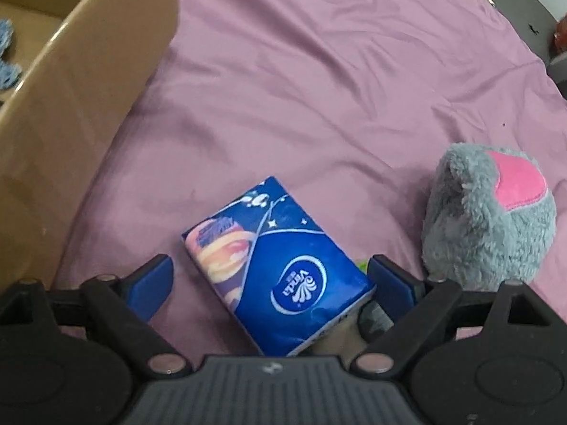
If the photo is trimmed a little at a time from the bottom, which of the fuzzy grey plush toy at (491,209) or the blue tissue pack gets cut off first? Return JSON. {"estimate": "the blue tissue pack"}
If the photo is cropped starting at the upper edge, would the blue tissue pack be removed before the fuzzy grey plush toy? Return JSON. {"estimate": "no"}
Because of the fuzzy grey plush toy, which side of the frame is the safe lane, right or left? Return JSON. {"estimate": "left"}
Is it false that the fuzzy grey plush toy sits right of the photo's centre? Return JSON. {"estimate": "no"}
